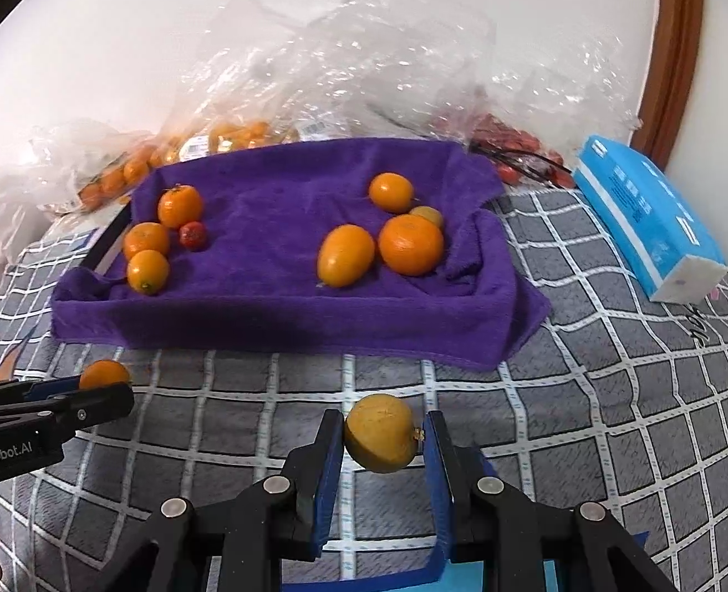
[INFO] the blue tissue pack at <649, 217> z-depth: 18.3 cm
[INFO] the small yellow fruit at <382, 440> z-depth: 10.4 cm
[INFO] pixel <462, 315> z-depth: 15.9 cm
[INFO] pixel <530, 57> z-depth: 33.1 cm
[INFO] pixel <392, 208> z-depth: 26.0 cm
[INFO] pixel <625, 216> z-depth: 21.1 cm
